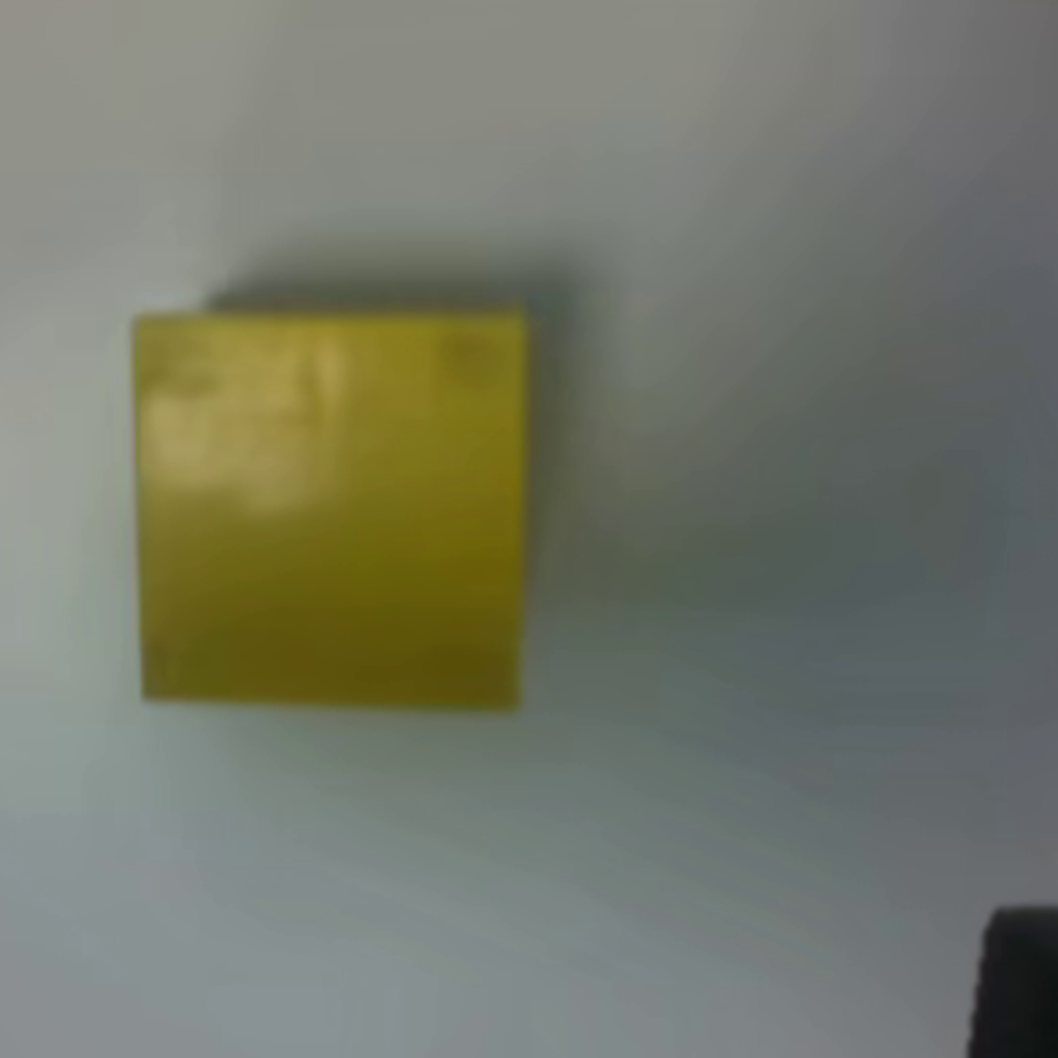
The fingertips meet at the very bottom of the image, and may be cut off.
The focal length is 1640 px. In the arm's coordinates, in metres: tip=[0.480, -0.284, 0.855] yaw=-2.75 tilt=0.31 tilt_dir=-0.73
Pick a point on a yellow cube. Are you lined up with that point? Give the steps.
Yellow cube: pixel (334, 512)
Where the gripper would land: (410, 748)
Gap right in the image ≈ -0.007 m
Gap up in the image ≈ 0.033 m
Image right, in the arm's axes = (cos(yaw), sin(yaw)) = (cos(-2.75), sin(-2.75)) = (-0.924, -0.382)
Image up, in the arm's axes = (-sin(yaw), cos(yaw)) = (0.382, -0.924)
Move = gap right * image right + gap up * image up = -0.007 * (-0.924, -0.382) + 0.033 * (0.382, -0.924) = (0.019, -0.028) m
Target = tip + move = (0.480, -0.284) + (0.019, -0.028) = (0.499, -0.312) m
Distance to move = sqrt(0.019^2 + (-0.028)^2) = 0.034 m
Lined up (within 0.02 m)? 0.034 >= 0.02, so no
